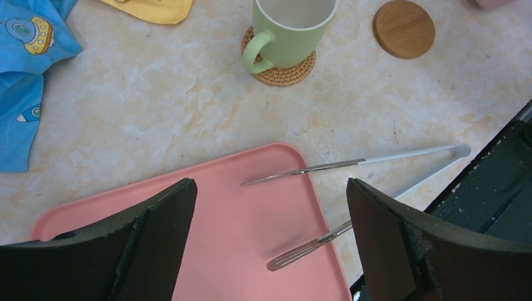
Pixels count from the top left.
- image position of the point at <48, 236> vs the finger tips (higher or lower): lower
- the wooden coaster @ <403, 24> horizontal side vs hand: right
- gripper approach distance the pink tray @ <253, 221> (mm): 58
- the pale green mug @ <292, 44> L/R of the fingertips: right
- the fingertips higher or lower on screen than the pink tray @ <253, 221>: higher
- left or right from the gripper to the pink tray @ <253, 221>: left
